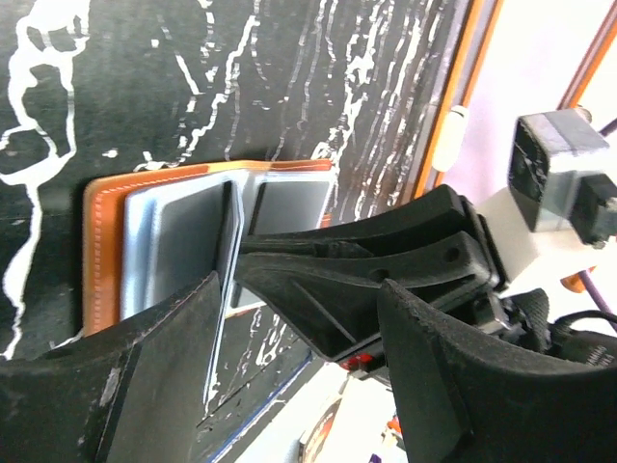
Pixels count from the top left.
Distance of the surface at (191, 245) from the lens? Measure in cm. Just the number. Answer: 17.5
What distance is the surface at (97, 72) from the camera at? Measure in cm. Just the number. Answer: 11.2
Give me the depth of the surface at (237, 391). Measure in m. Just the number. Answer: 0.329
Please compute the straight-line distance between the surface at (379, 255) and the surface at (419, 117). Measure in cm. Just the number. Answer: 34.8
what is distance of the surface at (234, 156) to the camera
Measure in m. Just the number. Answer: 0.187
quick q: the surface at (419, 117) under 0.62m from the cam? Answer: yes
